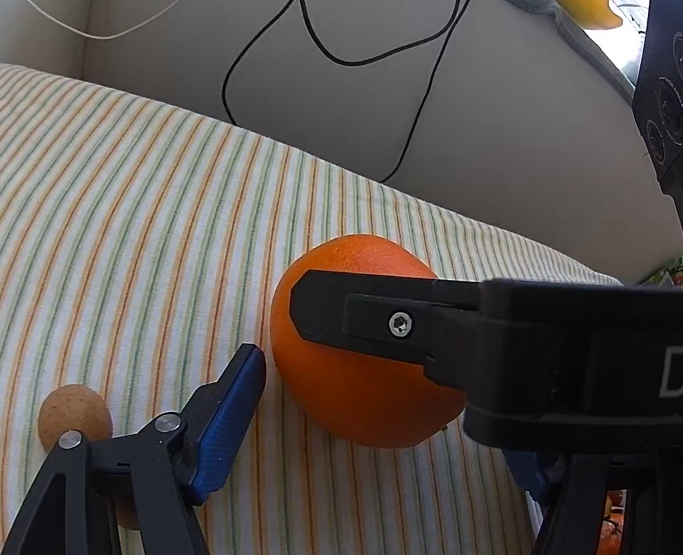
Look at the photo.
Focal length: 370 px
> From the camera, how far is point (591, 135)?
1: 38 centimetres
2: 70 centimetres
1
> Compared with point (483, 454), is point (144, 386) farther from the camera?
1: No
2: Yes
1
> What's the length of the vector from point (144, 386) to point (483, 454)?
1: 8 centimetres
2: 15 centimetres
2
